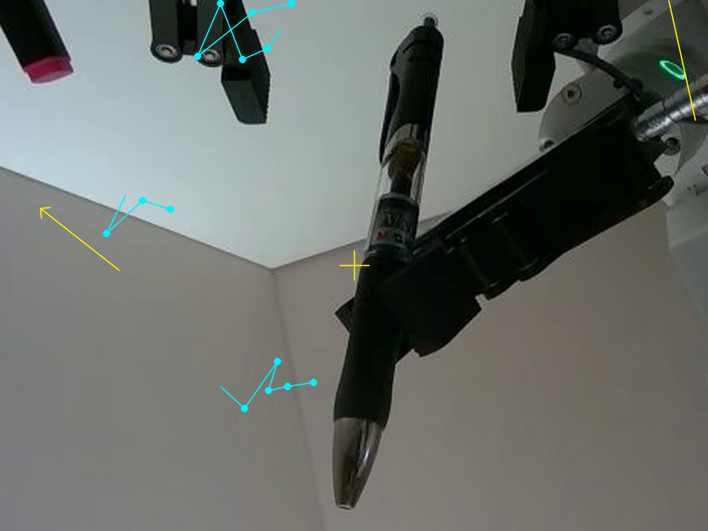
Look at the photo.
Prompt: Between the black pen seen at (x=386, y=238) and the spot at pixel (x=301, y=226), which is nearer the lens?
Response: The black pen seen at (x=386, y=238) is nearer the lens.

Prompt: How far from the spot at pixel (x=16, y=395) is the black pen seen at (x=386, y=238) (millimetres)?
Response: Best guess: 427 mm.

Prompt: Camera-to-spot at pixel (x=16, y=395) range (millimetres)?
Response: Somewhere near 464 mm.

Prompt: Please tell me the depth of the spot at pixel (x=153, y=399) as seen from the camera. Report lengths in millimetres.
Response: Roughly 590 mm from the viewpoint.

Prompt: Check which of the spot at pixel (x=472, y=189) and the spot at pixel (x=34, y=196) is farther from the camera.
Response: Looks like the spot at pixel (x=472, y=189).

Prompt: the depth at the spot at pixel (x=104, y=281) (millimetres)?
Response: Around 584 mm.

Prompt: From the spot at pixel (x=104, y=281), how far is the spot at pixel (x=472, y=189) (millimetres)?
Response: My estimate is 451 mm.

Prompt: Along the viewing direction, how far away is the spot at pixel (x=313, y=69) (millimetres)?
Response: Maybe 483 mm.

